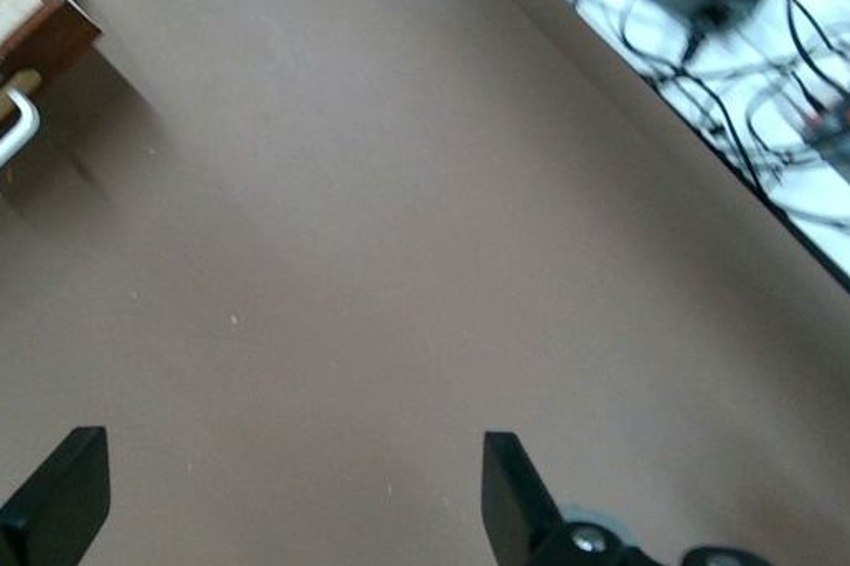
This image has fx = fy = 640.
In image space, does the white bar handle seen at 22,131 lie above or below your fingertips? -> above
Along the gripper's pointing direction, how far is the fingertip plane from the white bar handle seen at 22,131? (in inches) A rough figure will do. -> about 14 inches
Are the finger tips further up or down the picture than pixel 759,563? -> up
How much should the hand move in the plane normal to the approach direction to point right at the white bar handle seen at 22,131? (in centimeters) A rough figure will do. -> left: 24 centimeters, up: 9 centimeters
